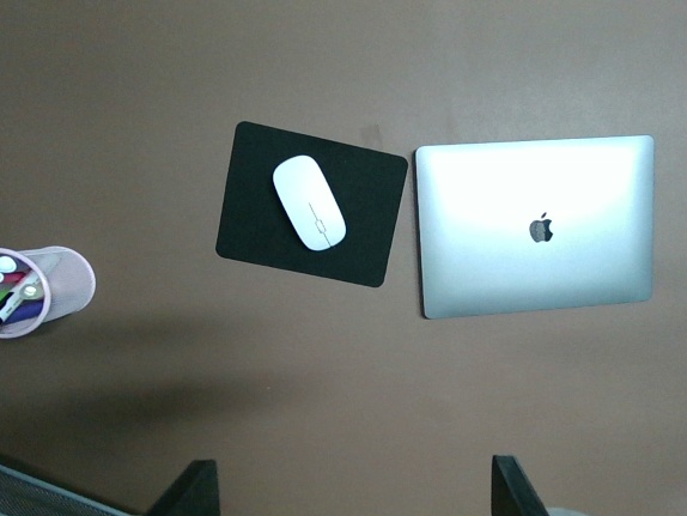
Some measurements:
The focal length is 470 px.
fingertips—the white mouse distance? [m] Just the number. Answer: 0.422
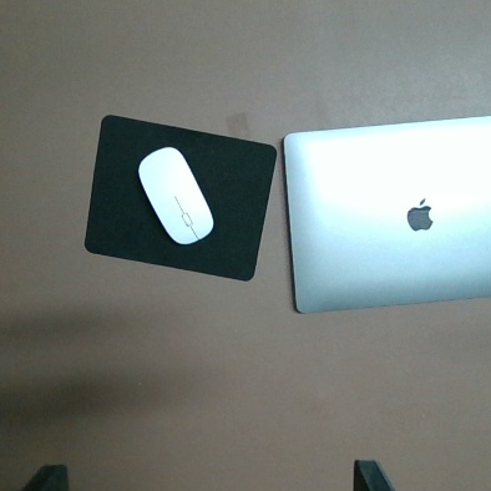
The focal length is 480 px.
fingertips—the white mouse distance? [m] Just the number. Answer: 0.432
